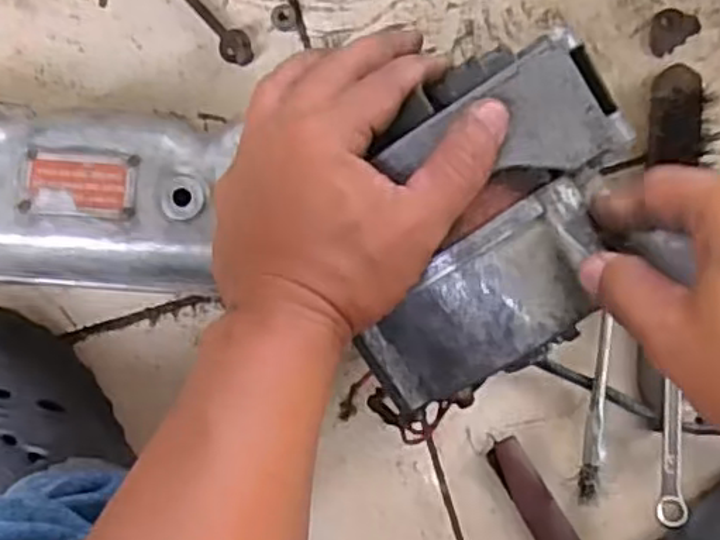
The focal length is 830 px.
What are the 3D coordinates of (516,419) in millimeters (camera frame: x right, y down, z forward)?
(105, 101, 556)

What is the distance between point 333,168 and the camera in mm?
307

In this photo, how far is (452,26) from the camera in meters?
0.567

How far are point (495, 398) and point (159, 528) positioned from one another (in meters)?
0.360

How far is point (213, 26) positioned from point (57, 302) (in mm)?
216

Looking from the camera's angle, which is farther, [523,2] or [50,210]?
[523,2]

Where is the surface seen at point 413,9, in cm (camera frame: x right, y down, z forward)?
(3.6, -17.7, 56.7)

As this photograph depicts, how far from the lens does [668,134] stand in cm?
53.4

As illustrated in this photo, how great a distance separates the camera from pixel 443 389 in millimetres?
359

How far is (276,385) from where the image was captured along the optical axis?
0.926 feet

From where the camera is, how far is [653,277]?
289mm

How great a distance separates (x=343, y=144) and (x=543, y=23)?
30.7cm

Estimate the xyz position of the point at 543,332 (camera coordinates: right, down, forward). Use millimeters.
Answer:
(75, 26, 339)

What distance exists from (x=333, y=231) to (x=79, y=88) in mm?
330

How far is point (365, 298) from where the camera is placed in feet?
1.025

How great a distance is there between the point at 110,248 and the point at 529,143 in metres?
0.266

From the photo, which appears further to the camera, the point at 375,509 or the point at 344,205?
the point at 375,509

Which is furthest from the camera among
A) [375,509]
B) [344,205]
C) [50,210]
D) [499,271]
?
[375,509]

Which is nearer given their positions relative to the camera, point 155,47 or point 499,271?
point 499,271

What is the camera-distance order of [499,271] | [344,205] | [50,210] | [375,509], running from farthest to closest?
[375,509] > [50,210] > [499,271] > [344,205]

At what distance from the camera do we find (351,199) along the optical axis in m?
0.306

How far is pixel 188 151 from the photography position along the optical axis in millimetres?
491

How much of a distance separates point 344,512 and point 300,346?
0.296 m
